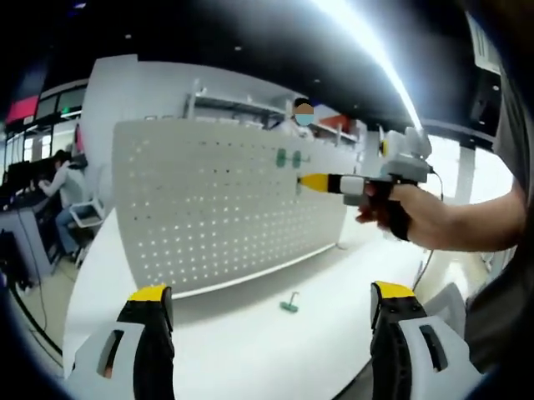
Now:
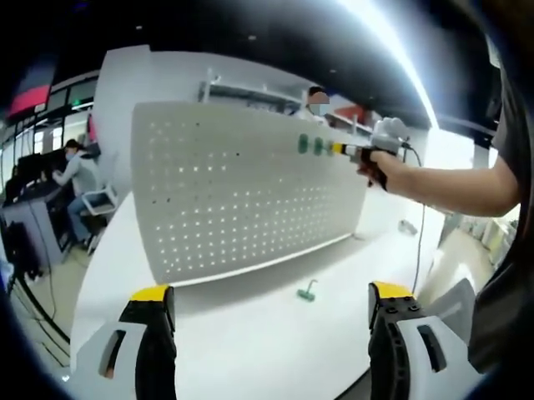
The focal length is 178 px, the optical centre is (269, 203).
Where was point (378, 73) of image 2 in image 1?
[362, 82]
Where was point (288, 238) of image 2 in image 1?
[269, 252]
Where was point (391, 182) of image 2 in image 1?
moved
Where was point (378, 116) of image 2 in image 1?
[362, 124]
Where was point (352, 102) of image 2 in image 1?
[336, 112]
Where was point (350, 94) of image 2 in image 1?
[333, 103]
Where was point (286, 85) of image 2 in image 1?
[271, 96]
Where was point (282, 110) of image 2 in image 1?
[266, 121]
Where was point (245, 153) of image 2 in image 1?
[223, 169]
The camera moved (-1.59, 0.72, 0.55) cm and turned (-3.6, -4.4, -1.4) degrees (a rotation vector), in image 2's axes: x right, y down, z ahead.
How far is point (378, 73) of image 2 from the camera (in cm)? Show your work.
In image 1: (362, 82)
Lens distortion: too large to triangulate
Estimated depth ≈ 206.8 cm
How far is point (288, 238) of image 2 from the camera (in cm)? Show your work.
In image 1: (269, 252)
Lens distortion: small
With the camera's turn undone = (269, 252) rotated by (3.6, 4.4, 1.4) degrees = (282, 240)
Disparity in x = 282 − 288 = -6 px, too small to triangulate
Estimated depth ≈ 46.3 cm
